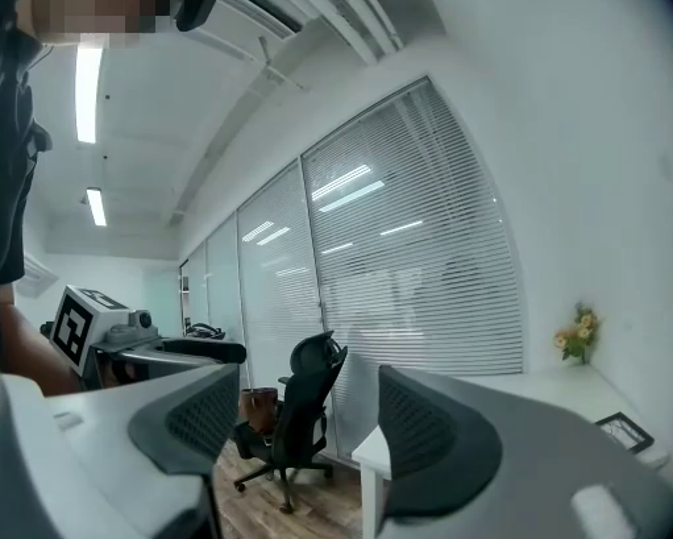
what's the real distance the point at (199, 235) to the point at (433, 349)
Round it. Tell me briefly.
Approximately 3.8 m.
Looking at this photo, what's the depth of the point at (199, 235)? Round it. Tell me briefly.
Approximately 3.1 m.
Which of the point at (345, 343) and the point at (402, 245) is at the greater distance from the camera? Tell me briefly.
The point at (345, 343) is further away.
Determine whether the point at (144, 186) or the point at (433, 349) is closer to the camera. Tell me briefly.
I'd say the point at (433, 349).
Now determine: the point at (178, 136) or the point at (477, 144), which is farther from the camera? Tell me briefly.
The point at (178, 136) is deeper.
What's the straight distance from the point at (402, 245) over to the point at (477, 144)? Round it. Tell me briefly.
Straight line: 0.7 m.
